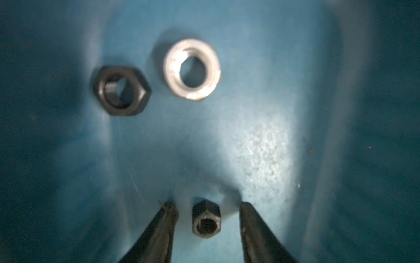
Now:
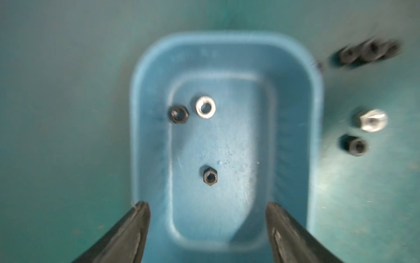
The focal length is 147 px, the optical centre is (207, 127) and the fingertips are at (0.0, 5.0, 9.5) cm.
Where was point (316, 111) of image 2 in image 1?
out of view
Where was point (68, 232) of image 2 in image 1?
out of view
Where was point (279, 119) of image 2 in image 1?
[370, 98]
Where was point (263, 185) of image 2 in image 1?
[303, 221]
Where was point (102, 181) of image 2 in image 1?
out of view
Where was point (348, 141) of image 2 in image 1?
out of view
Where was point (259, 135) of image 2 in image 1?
[309, 134]
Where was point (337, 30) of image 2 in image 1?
out of view
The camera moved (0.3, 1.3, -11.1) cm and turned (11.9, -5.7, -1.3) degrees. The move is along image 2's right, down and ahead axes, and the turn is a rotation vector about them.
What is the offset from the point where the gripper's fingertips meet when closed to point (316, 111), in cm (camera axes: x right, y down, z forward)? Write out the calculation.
In image 1: out of view, so can't triangulate
Depth: about 12.6 cm
Right of the camera = (x - centre x) * depth / focal length = (316 - 207) * 12.6 / 147 = 9.3 cm
Down from the camera = (y - centre y) * depth / focal length = (111 - 127) * 12.6 / 147 = -1.4 cm
Offset = (right, down, depth) - fingertips = (9.3, -1.4, 12.6) - (0.0, 5.0, 9.5) = (9.3, -6.4, 3.1) cm
If I closed now, would that point be between the fingertips? no
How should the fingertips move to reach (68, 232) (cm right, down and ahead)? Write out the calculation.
In image 1: out of view, so can't triangulate
Depth: about 21.2 cm
Right of the camera: about -20.1 cm
Down from the camera: about 14.2 cm
Offset = (right, down, depth) - fingertips = (-20.1, 14.2, 21.2) - (0.0, 5.0, 9.5) = (-20.1, 9.2, 11.7) cm
If I closed now, would that point be between the fingertips? no
